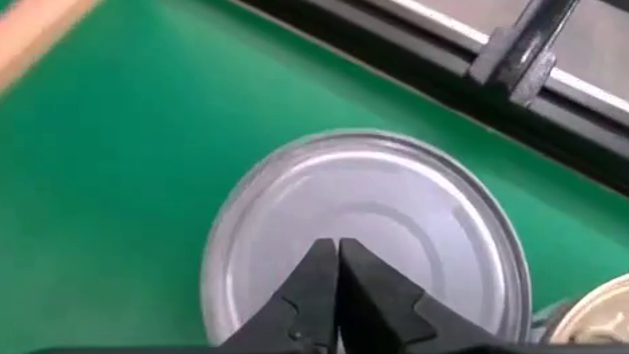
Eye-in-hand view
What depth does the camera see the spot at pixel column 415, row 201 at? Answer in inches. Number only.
4.7
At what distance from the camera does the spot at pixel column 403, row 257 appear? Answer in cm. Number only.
11.2
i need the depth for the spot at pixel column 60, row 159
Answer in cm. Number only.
16.1
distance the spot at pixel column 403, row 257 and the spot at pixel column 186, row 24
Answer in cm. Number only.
14.3
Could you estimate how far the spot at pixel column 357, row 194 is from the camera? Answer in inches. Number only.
4.7
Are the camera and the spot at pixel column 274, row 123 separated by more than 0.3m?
No
